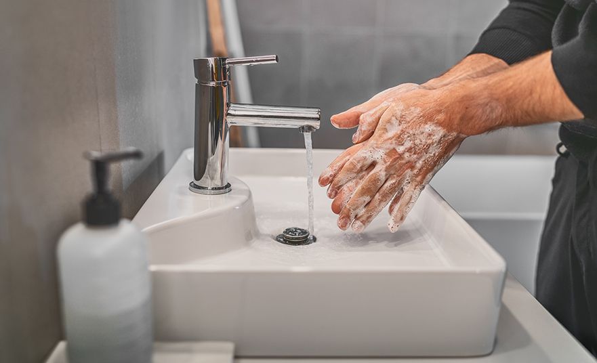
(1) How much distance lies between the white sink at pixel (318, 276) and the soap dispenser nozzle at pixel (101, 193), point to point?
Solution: 10.5 inches
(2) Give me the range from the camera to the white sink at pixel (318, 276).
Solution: 37.0 inches
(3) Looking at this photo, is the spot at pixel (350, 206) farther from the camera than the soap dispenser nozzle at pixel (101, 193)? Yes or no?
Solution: Yes
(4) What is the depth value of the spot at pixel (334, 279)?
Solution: 37.0 inches
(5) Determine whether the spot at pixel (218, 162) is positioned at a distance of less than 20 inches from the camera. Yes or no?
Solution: No
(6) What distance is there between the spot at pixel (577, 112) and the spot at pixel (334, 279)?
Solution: 16.6 inches
